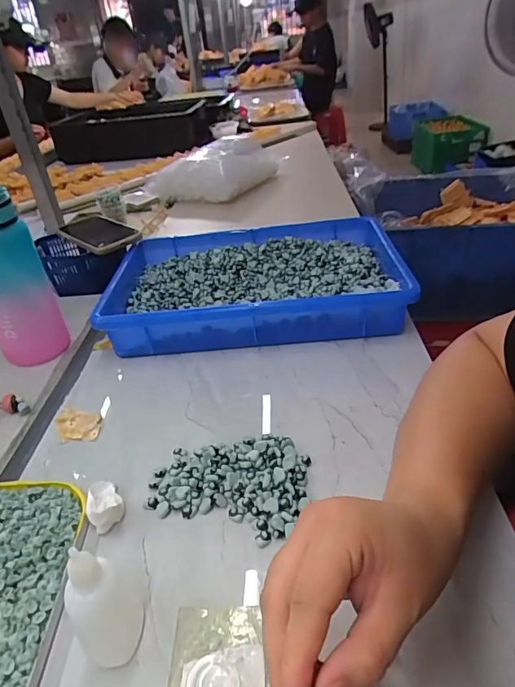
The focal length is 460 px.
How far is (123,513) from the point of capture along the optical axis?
1.189 ft

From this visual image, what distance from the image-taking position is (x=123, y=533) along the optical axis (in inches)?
13.91

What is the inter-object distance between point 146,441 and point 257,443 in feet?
0.364

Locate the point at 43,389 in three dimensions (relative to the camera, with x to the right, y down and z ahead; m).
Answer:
(-0.237, 0.051, 0.507)

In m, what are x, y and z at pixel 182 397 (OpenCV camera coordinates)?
(-0.080, 0.058, 0.485)

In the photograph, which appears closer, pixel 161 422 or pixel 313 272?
pixel 161 422

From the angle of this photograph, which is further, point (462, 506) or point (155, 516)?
point (155, 516)

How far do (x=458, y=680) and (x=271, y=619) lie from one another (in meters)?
0.137

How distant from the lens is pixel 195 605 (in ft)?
1.003

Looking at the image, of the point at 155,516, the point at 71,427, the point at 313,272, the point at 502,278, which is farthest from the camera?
the point at 502,278

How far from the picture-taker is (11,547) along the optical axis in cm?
33.5

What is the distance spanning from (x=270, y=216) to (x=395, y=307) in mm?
741

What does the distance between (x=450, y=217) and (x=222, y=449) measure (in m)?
1.091

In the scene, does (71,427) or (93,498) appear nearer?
(93,498)

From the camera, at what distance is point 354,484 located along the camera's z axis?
370 millimetres

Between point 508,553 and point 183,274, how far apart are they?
1.629 feet

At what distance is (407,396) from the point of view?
44.8 centimetres

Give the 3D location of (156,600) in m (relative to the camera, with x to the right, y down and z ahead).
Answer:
(-0.068, 0.174, 0.309)

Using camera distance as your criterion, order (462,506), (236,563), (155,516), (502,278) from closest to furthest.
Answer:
(462,506), (236,563), (155,516), (502,278)

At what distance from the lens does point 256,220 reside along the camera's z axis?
44.54 inches

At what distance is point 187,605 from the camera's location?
307mm

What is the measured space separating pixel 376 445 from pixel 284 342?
7.15 inches

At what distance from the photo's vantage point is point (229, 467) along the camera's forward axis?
0.380m
